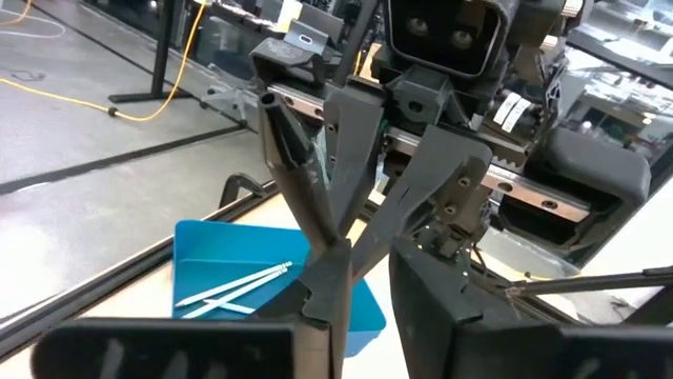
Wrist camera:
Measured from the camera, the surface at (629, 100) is 2.8m away.
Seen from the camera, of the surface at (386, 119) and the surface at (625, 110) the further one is the surface at (625, 110).
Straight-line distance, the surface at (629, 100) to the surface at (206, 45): 3.6m.
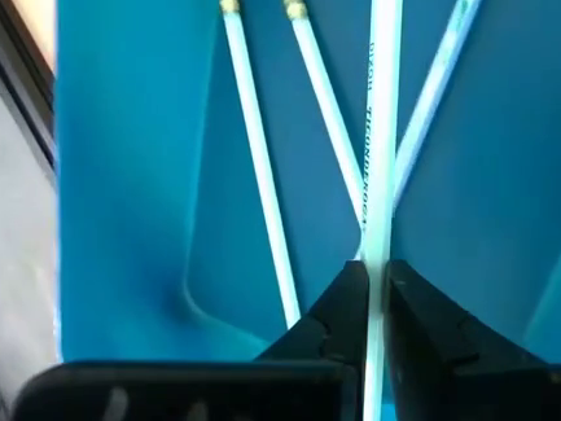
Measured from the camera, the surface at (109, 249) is 0.2m away.
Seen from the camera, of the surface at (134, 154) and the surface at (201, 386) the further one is the surface at (134, 154).
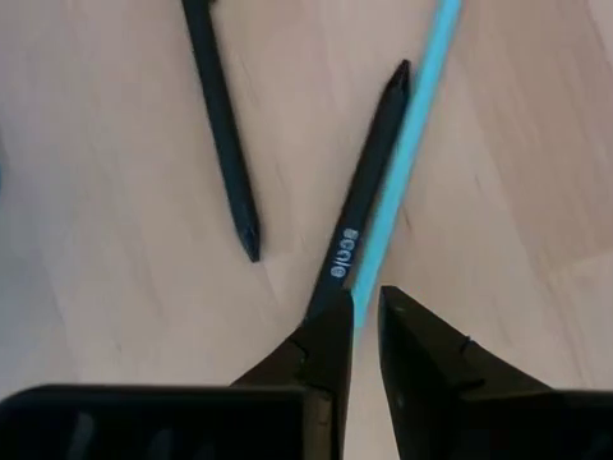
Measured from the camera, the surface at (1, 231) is 0.2m away.
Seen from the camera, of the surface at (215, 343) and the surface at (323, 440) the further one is the surface at (215, 343).
